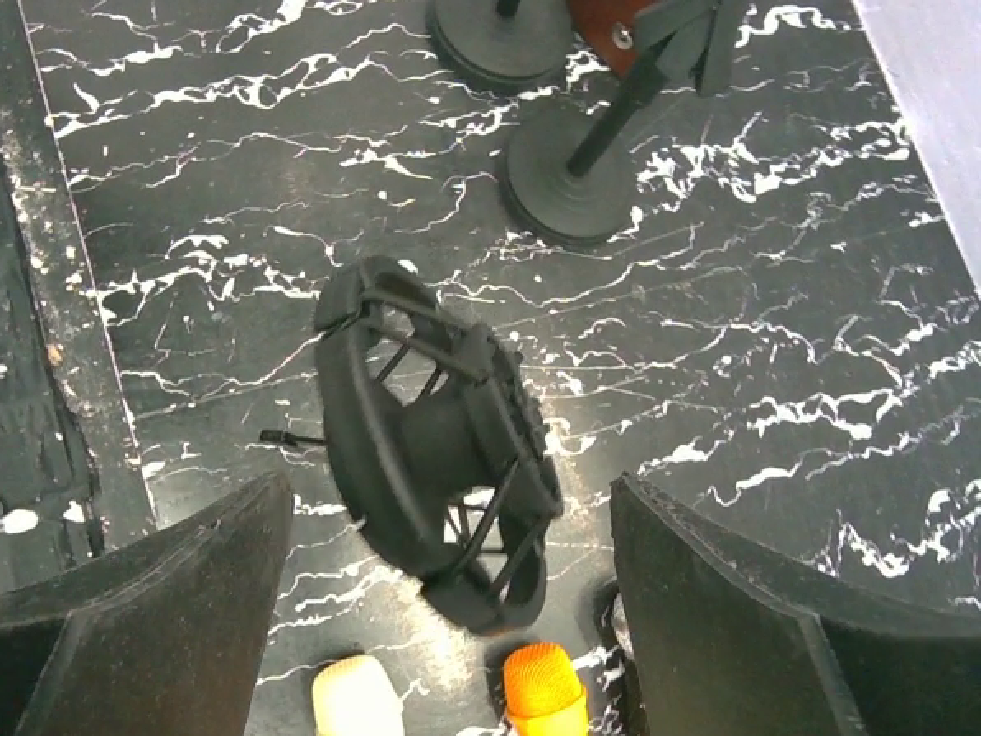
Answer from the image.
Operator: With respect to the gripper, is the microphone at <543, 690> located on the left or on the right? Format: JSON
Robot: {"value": "right"}
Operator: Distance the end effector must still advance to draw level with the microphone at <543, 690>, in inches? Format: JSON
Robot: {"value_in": 1.3}
